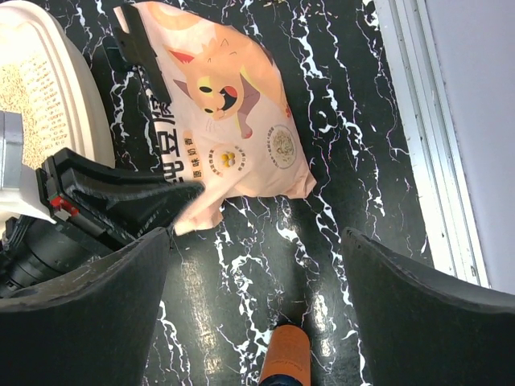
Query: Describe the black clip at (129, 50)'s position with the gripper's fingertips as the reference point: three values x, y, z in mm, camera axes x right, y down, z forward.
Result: (-117, -152, 134)
